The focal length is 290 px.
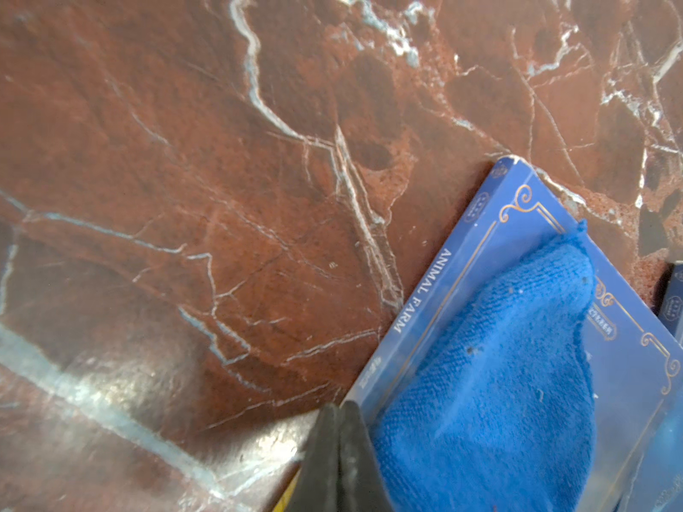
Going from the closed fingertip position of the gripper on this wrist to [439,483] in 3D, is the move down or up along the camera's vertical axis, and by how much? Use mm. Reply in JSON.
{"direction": "down", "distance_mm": 27}

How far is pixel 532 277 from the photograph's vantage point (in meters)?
0.112

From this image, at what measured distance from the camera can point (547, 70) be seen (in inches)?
4.77

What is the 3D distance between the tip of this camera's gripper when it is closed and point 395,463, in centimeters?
2.6

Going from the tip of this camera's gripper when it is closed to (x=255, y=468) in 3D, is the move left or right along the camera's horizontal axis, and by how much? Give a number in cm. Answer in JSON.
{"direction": "left", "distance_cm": 2.9}

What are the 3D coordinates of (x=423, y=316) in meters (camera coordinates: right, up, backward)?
(0.031, -0.021, -0.109)

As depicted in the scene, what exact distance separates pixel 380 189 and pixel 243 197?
0.153 feet

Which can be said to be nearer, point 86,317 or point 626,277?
point 86,317

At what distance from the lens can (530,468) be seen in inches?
4.76

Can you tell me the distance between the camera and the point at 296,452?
104mm

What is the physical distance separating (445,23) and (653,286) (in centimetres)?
17.9

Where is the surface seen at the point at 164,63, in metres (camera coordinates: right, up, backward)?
(-0.049, 0.049, -0.078)

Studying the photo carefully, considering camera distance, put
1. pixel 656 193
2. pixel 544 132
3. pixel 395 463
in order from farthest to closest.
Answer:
pixel 656 193, pixel 544 132, pixel 395 463

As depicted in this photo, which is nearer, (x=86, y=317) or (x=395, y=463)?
(x=86, y=317)

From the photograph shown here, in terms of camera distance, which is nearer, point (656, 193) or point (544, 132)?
point (544, 132)

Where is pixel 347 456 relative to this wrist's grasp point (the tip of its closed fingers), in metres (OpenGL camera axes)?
(0.002, 0.003, 0.025)

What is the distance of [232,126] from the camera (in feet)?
0.279

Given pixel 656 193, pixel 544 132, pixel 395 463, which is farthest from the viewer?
pixel 656 193

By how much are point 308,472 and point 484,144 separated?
12.0 centimetres

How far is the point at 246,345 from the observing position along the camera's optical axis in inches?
3.69

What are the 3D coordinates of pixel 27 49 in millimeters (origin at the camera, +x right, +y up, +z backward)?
(-76, 47, -69)

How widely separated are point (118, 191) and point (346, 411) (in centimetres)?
8.8

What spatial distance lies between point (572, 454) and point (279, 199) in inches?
6.25

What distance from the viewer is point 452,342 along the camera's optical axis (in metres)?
0.109

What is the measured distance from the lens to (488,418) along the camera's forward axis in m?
0.114

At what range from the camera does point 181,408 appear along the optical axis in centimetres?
8.9

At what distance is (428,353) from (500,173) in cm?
7.2
